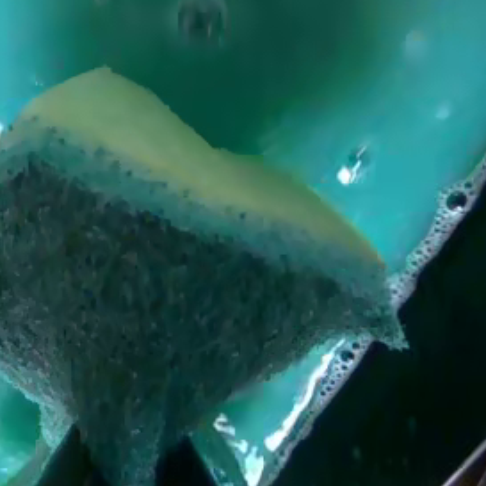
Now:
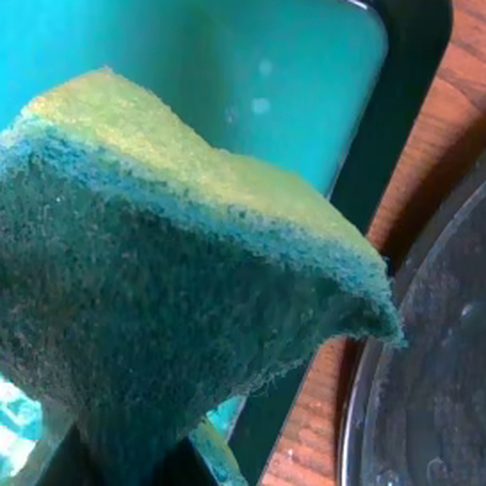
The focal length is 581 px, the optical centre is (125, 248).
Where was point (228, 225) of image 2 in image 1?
moved
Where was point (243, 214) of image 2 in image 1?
moved
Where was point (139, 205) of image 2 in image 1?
moved
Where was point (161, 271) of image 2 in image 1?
moved
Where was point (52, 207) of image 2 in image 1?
moved
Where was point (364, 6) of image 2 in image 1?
out of view
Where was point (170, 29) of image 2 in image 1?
out of view
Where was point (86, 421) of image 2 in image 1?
on the gripper
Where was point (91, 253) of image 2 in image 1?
moved
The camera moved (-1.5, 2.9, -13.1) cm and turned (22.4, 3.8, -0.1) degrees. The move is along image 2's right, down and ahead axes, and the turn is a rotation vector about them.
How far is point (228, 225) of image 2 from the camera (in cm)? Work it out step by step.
Match in image 1: it moved, so can't triangulate
Depth by eye: about 7.6 cm
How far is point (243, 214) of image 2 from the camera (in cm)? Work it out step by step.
Match in image 1: it moved, so can't triangulate
Depth by eye: about 7.8 cm
